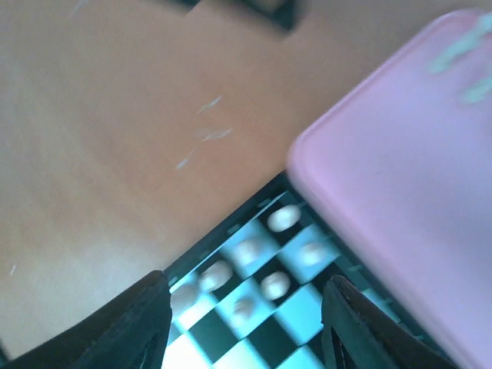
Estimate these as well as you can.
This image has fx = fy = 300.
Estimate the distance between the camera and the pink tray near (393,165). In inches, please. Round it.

roughly 10 inches

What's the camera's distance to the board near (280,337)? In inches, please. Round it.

roughly 9 inches

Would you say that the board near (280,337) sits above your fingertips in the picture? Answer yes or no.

no

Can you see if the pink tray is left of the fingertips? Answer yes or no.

no

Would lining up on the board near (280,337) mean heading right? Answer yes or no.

yes

